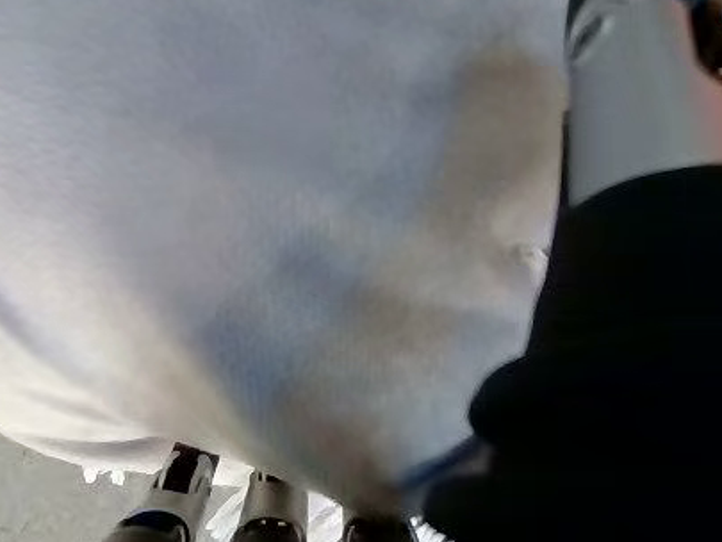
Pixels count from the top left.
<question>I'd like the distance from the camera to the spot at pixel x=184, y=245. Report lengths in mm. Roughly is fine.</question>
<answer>Approx. 105 millimeters</answer>
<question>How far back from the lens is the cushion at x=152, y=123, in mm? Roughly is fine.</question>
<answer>Approx. 102 millimeters</answer>
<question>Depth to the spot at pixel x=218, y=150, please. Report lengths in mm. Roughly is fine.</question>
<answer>Approx. 104 millimeters</answer>
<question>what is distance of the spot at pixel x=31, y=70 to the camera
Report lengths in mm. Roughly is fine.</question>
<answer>Approx. 100 millimeters</answer>
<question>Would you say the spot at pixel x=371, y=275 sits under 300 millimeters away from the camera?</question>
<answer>Yes</answer>
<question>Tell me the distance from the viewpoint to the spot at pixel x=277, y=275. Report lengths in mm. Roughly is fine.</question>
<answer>Approx. 106 millimeters</answer>
